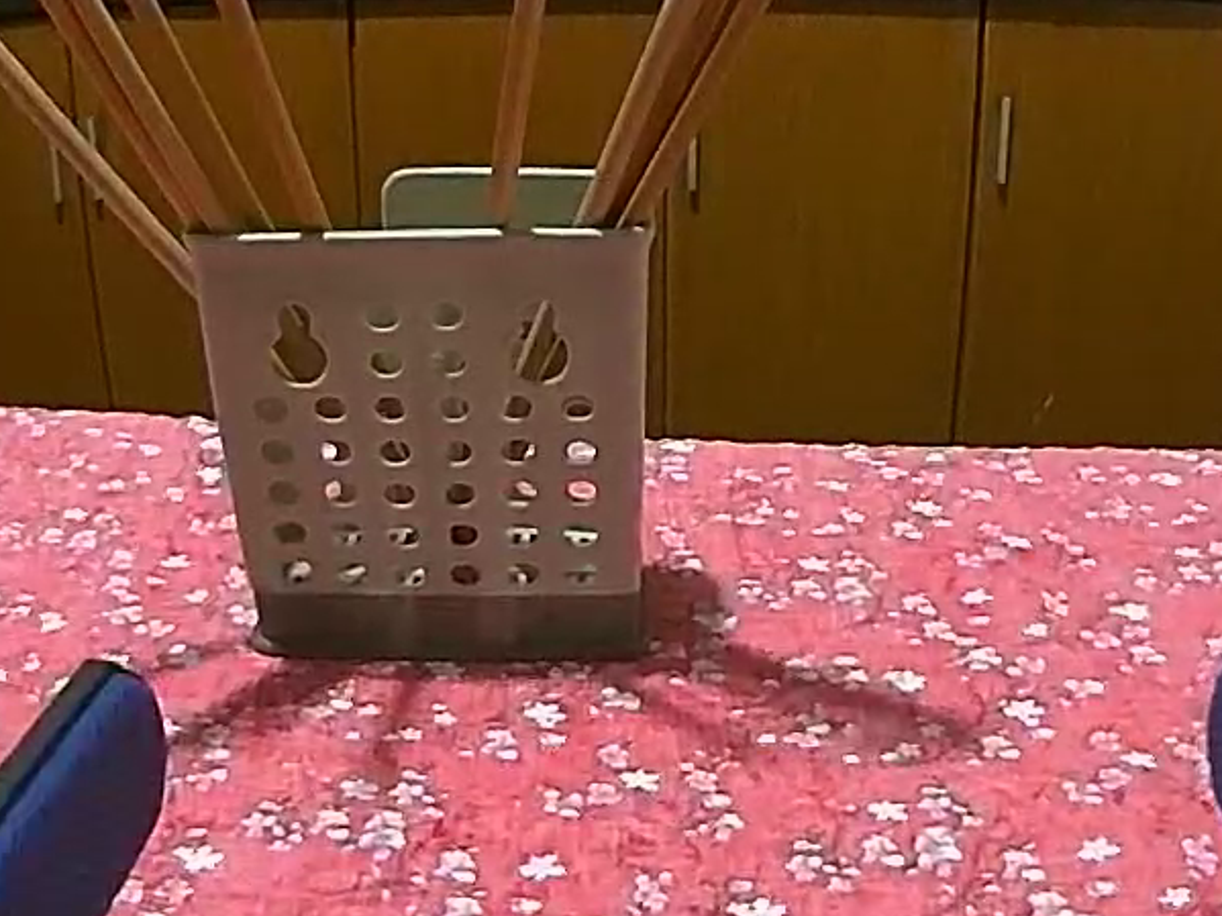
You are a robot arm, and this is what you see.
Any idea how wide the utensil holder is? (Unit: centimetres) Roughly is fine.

approx. 13 centimeters

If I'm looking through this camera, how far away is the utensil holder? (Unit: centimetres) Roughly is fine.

approx. 37 centimeters

